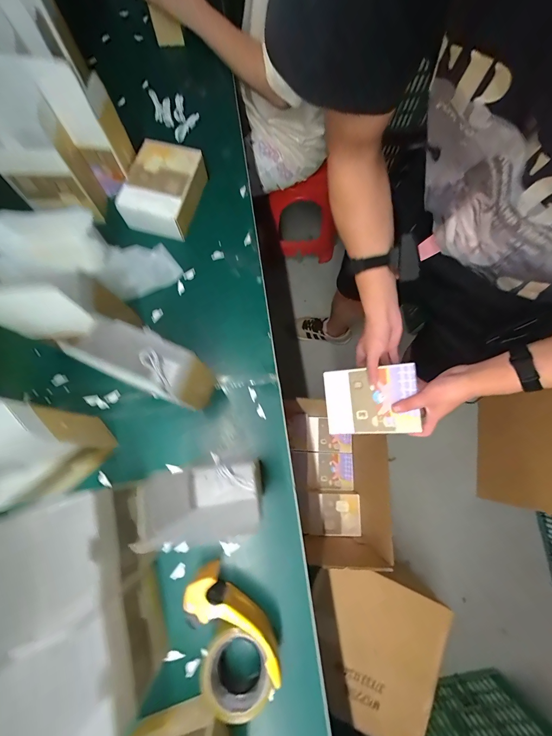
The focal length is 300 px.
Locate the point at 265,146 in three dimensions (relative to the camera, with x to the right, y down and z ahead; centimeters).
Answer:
(-3.2, -67.8, 92.0)

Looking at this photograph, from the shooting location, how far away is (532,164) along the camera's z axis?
0.712 ft

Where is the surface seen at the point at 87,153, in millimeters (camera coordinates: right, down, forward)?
(-327, -372, 521)

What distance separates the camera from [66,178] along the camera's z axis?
1.702ft

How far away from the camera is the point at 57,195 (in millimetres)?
554

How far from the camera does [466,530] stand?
119.9 cm

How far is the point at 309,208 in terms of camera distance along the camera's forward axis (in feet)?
4.337

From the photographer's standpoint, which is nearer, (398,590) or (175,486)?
(175,486)

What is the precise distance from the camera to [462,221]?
349 millimetres

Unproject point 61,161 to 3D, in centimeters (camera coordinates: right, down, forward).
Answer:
(-34.2, -32.9, 48.1)

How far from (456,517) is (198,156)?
4.878ft

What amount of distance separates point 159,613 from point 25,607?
18.2 cm

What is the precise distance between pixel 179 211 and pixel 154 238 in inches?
5.72

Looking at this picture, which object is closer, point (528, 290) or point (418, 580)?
point (528, 290)

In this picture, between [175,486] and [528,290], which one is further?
[175,486]

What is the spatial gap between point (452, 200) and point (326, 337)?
91.8cm

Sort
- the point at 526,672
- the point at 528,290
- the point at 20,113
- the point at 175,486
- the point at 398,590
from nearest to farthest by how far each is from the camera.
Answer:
the point at 528,290, the point at 175,486, the point at 20,113, the point at 398,590, the point at 526,672

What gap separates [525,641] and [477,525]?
1.173ft

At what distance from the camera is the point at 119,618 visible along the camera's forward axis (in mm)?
324

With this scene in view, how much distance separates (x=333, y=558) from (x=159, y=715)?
43.0cm

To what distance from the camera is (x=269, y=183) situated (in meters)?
0.944

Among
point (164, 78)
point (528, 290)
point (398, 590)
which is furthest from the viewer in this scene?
point (398, 590)

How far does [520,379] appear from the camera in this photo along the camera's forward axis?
41.9 centimetres
